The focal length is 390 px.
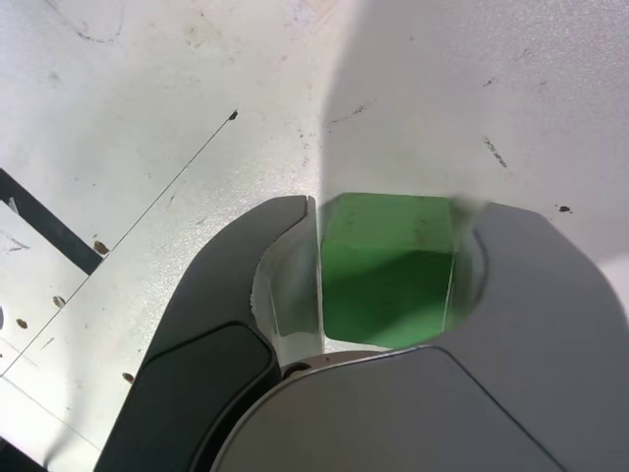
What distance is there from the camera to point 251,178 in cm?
15.7

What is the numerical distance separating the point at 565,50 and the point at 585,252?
6.9 cm

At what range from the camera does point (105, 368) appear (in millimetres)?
257

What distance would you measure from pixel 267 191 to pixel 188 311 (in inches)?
3.42

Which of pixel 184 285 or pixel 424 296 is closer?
pixel 184 285

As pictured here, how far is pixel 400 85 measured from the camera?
0.126 meters

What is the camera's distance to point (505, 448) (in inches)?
1.90

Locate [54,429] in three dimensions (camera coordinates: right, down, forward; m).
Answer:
(-0.220, 0.165, 0.325)

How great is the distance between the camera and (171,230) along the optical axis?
0.597 feet

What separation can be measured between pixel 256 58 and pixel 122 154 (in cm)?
7.8

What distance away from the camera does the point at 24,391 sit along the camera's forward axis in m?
0.305

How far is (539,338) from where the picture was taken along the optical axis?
6.1 centimetres

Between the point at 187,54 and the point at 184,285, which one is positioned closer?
the point at 184,285

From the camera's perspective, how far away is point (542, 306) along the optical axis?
2.63 inches

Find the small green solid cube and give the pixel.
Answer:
(388,268)

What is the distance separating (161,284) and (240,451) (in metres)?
0.165

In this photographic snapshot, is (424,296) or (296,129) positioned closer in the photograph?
(424,296)

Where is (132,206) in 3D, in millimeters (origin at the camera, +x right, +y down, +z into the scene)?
(-85, -14, 181)
